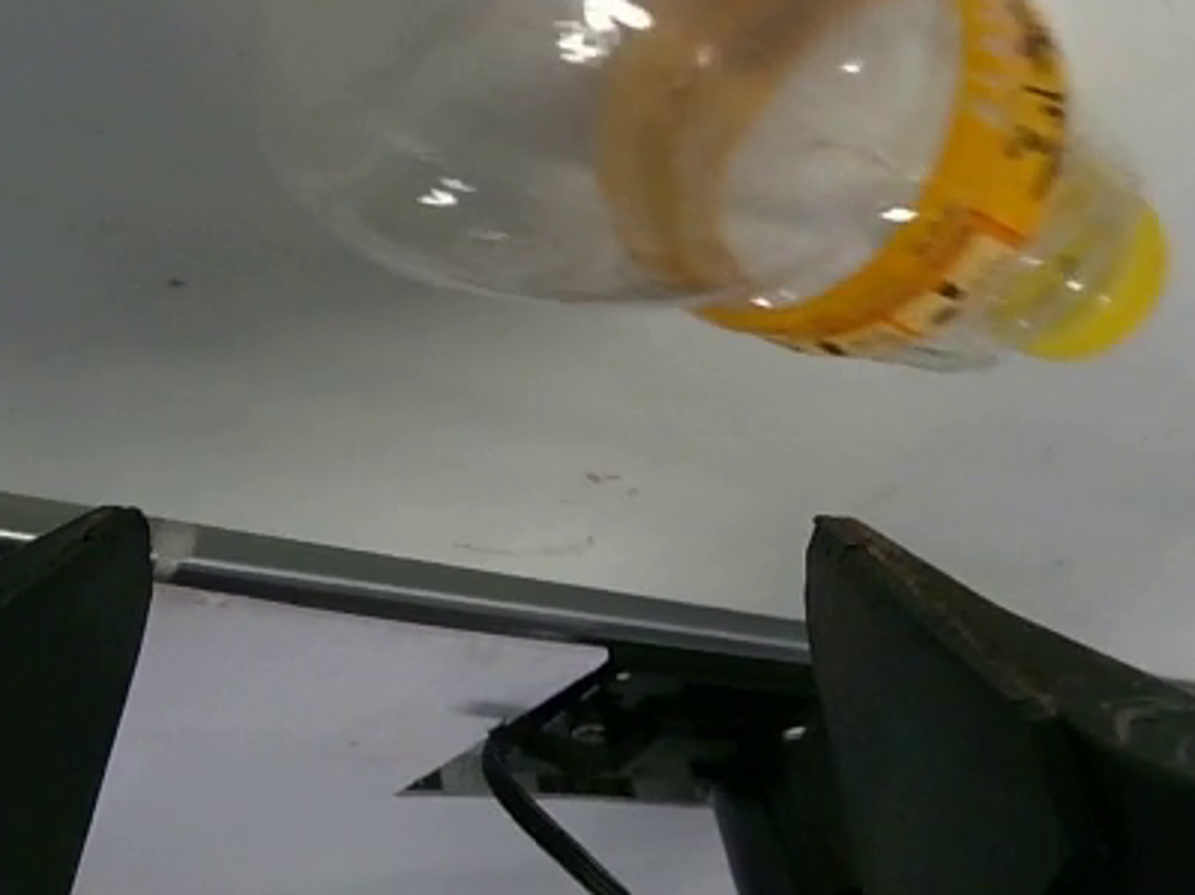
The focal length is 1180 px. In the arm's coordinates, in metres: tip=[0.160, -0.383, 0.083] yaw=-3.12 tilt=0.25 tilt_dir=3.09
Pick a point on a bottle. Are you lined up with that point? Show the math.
Bottle: at (492, 64)
Going straight down, the gripper lands at: (381, 194)
Error right in the image ≈ 0.018 m
Error up in the image ≈ 0.023 m
Image right, in the arm's axes = (cos(yaw), sin(yaw)) = (cos(-3.12), sin(-3.12)) = (-1.000, -0.022)
Image up, in the arm's axes = (-sin(yaw), cos(yaw)) = (0.022, -1.000)
Move = error right × image right + error up × image up = 0.018 × (-1.000, -0.022) + 0.023 × (0.022, -1.000) = (-0.017, -0.023) m
Target = tip + move = (0.160, -0.383) + (-0.017, -0.023) = (0.143, -0.406) m
Distance to move = √((-0.017)² + (-0.023)²) = 0.029 m
Lined up (within 0.02 m)? 0.029 ≥ 0.02, so no
